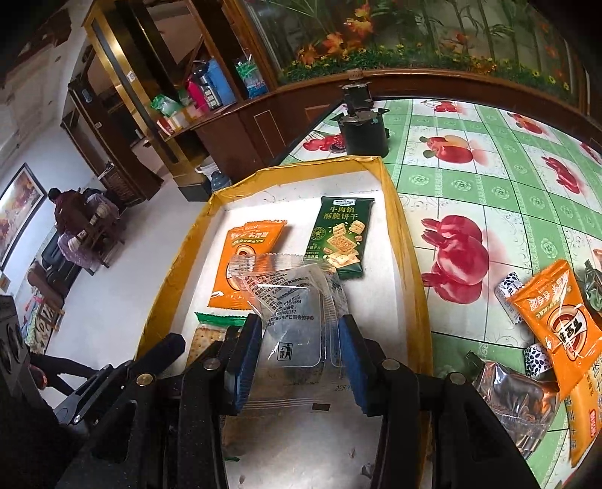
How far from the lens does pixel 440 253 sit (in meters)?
0.160

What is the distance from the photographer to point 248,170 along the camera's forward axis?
1.459m

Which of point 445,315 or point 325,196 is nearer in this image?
point 445,315

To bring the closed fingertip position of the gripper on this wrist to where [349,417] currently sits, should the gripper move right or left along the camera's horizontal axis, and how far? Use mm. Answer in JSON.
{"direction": "right", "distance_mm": 30}

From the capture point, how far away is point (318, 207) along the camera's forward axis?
0.740ft

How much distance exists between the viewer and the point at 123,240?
8.087 feet

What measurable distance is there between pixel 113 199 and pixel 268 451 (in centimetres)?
441.3

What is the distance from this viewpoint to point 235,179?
5.189ft

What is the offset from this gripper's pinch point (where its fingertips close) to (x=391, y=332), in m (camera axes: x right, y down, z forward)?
(0.060, 0.011, 0.008)

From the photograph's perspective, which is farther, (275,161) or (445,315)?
(275,161)

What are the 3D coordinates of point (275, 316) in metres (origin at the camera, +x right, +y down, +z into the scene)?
(-0.011, 0.028, 0.114)

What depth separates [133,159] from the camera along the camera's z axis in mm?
2634

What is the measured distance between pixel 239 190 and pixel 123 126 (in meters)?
4.347

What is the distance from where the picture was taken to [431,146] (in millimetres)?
250

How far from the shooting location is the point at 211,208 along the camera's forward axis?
0.788ft

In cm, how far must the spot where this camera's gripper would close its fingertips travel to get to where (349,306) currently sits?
4.7

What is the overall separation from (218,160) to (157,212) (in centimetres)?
154.9

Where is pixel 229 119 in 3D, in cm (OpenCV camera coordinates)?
(-40.1, -82.9, 114.6)

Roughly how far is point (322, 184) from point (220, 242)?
12.3cm

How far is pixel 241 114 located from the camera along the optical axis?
1.112 m

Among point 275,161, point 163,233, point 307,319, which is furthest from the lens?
point 163,233

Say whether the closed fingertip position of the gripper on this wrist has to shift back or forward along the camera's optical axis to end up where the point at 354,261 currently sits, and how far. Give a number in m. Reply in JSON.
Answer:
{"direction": "forward", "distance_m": 0.042}

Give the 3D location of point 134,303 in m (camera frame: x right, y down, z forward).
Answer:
(-1.359, 0.367, 1.556)

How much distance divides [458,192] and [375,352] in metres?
0.200

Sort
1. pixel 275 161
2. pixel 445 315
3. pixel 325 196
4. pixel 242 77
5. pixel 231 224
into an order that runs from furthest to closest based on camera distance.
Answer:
pixel 242 77
pixel 275 161
pixel 231 224
pixel 325 196
pixel 445 315

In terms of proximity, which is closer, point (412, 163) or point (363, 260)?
point (363, 260)

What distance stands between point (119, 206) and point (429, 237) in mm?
4418
